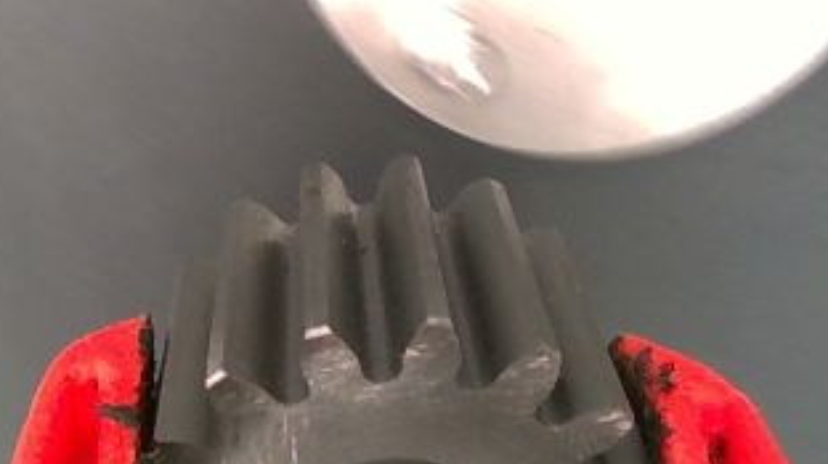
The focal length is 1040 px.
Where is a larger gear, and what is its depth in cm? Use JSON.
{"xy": [396, 409], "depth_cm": 7.6}
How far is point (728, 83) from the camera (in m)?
0.234
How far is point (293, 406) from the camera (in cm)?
7.6
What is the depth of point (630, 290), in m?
0.254
